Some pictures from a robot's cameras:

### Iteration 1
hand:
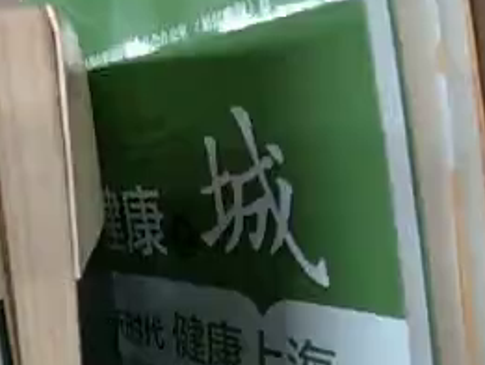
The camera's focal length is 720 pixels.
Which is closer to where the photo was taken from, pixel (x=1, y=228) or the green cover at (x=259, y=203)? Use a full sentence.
Comparing how far pixel (x=1, y=228) and the green cover at (x=259, y=203) are from the camera, the nearer is pixel (x=1, y=228).
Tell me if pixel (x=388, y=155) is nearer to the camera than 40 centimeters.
yes
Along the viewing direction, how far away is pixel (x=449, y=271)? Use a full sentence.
Pixel (x=449, y=271) has a depth from the camera of 19 centimeters.

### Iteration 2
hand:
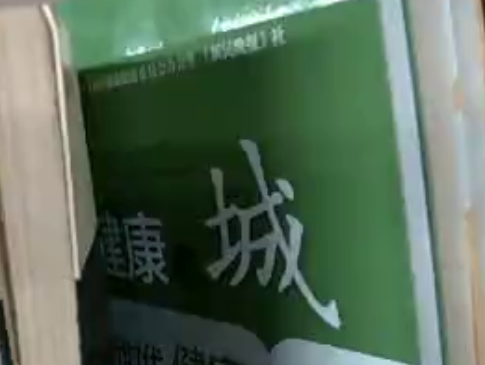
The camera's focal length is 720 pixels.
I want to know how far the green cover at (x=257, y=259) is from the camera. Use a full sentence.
The green cover at (x=257, y=259) is at a depth of 20 centimeters.
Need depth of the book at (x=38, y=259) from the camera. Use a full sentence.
The book at (x=38, y=259) sits 12 centimeters from the camera.
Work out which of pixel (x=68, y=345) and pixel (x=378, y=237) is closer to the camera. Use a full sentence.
Comparing pixel (x=68, y=345) and pixel (x=378, y=237), the smaller distance from the camera belongs to pixel (x=68, y=345).

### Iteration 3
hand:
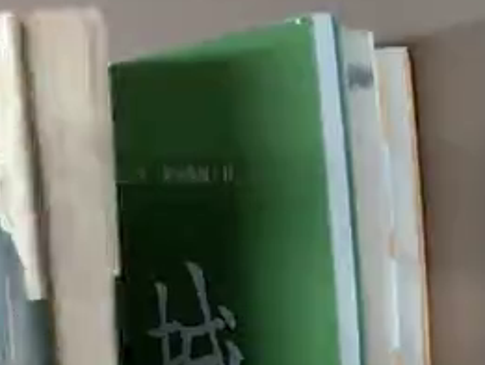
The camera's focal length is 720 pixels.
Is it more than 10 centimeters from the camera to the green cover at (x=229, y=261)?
yes
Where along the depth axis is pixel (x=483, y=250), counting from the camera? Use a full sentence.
From the look of it, pixel (x=483, y=250) is 19 centimeters from the camera.
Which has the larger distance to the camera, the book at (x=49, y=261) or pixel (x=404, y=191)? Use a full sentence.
Out of the book at (x=49, y=261) and pixel (x=404, y=191), the one further from the camera is pixel (x=404, y=191).

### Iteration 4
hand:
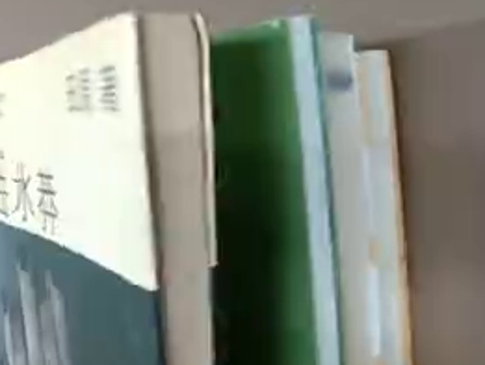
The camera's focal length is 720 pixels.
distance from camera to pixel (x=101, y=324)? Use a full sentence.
From the lens, pixel (x=101, y=324) is about 16 centimeters away.
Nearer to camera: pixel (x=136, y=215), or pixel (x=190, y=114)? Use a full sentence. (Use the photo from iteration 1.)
For pixel (x=136, y=215) versus pixel (x=190, y=114), closer to the camera is pixel (x=190, y=114).

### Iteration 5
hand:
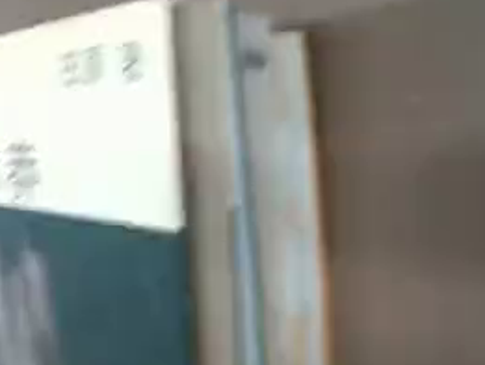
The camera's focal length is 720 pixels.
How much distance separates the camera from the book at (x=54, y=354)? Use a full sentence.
Measured from the camera, the book at (x=54, y=354) is 20 centimeters away.
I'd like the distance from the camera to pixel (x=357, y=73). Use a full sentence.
Measured from the camera, pixel (x=357, y=73) is 20 centimeters away.
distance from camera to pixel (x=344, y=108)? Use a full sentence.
In this image, the depth of pixel (x=344, y=108) is roughly 20 centimeters.

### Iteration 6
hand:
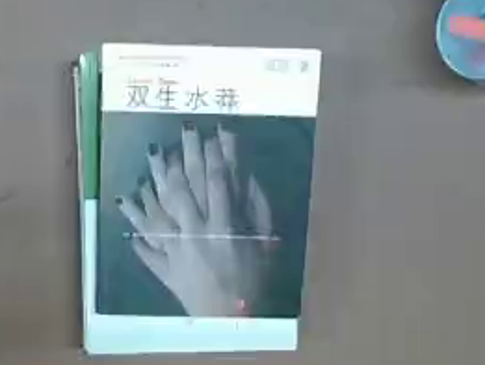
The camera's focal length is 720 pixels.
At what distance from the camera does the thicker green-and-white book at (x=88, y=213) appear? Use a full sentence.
The thicker green-and-white book at (x=88, y=213) appears at a camera distance of 56 centimeters.
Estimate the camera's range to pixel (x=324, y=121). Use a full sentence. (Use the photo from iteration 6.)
The range from the camera to pixel (x=324, y=121) is 64 centimeters.
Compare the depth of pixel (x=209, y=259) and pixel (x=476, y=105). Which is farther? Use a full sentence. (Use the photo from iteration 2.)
Given pixel (x=209, y=259) and pixel (x=476, y=105), the farther one from the lens is pixel (x=209, y=259).
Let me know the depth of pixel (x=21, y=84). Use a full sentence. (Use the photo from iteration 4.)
The distance between the lens and pixel (x=21, y=84) is 19 centimeters.
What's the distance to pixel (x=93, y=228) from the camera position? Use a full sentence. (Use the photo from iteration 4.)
The distance between the camera and pixel (x=93, y=228) comes out to 16 centimeters.
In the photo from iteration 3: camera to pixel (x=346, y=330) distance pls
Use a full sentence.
From the look of it, pixel (x=346, y=330) is 17 centimeters from the camera.
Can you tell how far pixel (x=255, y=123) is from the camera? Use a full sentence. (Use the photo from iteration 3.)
Looking through the camera, pixel (x=255, y=123) is about 18 centimeters away.
